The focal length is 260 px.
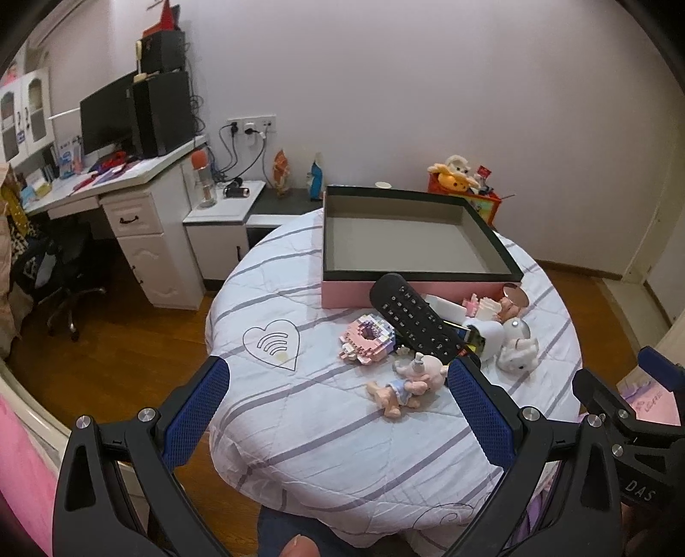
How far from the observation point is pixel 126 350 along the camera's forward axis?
0.994 meters

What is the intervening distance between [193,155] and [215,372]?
1.101 meters

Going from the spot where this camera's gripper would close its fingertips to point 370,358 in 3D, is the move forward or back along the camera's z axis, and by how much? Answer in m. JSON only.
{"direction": "forward", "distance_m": 0.128}

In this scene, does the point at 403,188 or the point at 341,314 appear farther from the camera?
the point at 403,188

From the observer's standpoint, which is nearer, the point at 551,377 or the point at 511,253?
the point at 551,377

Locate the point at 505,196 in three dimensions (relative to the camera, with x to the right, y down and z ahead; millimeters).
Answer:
(987, -496, 1253)

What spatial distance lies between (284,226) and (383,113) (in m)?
0.936

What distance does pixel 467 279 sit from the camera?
0.304 meters

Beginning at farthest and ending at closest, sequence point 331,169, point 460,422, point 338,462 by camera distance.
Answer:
1. point 331,169
2. point 460,422
3. point 338,462

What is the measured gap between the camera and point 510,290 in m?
0.294

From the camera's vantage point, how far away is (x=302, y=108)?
1.019 metres

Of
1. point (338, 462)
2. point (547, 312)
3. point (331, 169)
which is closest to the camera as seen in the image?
point (338, 462)

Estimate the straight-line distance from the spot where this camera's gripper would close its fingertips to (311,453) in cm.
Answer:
13.7

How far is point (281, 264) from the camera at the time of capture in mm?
377

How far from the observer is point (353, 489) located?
17.7 cm

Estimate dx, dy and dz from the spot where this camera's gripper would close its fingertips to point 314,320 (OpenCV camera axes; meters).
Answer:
(-0.025, 0.011, 0.180)

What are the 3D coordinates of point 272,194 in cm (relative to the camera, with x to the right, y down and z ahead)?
(-31.2, -42.9, 122.5)

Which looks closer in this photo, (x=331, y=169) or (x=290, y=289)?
(x=290, y=289)

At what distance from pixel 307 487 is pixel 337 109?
1.286 metres

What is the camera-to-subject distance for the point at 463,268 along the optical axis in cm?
39.0

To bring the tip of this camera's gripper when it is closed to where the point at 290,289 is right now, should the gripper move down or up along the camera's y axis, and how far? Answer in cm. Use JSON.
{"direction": "up", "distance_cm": 2.5}

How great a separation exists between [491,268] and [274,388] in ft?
1.211

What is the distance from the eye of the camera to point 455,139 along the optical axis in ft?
3.541

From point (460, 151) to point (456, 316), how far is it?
47.01 inches

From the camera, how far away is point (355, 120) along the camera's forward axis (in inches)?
41.73

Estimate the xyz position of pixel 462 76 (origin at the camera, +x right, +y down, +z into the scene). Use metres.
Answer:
(0.587, -0.954, 0.845)

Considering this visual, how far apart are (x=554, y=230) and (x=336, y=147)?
1.574 m
